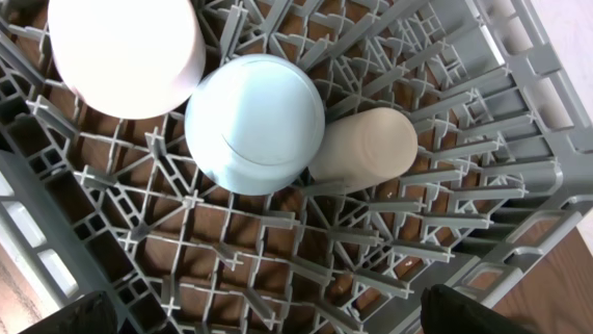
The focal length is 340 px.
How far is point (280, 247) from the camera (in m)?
0.348
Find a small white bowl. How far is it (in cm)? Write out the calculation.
Position in the image: (254, 119)
Endpoints: (205, 173), (304, 74)
Size in pixels = √((304 - 205)² + (173 - 74)²) = 140 px
True size ≈ 11.2 cm
Depth = focal length × true size / size in pixels = 340 × 11.2 / 140 = 27.2 cm
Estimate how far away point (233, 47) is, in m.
0.318
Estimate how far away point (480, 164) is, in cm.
41.7
